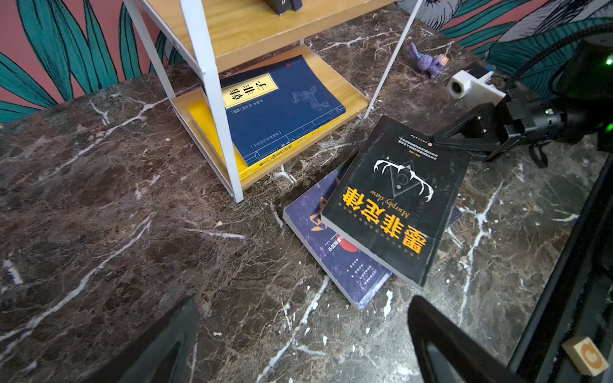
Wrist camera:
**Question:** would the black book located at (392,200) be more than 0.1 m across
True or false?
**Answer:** True.

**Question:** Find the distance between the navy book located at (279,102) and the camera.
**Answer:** 0.335 m.

